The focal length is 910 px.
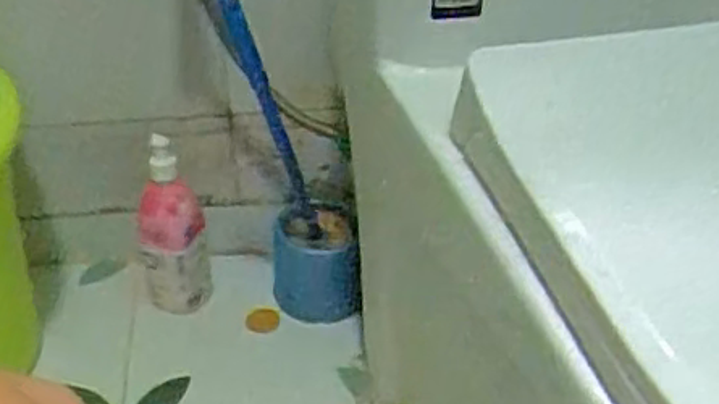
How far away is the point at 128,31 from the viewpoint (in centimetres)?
100.8

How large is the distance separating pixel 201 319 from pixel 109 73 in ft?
1.012

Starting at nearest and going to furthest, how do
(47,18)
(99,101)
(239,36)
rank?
(239,36) < (47,18) < (99,101)

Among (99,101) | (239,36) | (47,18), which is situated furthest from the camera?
(99,101)

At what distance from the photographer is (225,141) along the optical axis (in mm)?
1046

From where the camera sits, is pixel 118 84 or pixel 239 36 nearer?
pixel 239 36

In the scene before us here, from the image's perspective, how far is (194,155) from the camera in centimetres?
107.4

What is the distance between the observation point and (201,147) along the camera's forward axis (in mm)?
1061

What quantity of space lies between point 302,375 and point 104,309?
0.289 meters

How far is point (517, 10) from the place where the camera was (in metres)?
0.881

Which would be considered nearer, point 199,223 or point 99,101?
point 199,223

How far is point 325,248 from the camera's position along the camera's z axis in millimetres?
1037

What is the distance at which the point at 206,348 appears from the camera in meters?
1.024

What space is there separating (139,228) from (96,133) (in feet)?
0.385

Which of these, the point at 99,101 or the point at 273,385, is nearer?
the point at 273,385

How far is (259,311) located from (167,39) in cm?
31.8

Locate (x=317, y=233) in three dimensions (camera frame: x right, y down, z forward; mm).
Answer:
(-48, 36, 1041)

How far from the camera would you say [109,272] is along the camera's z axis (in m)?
1.092

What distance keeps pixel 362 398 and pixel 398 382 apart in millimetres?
42

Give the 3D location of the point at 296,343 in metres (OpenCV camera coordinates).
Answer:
(-0.071, 0.159, 1.017)

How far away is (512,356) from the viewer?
84.9cm

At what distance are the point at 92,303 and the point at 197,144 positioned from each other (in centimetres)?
24.5

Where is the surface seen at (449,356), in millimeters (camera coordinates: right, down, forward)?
(90, 154, 904)
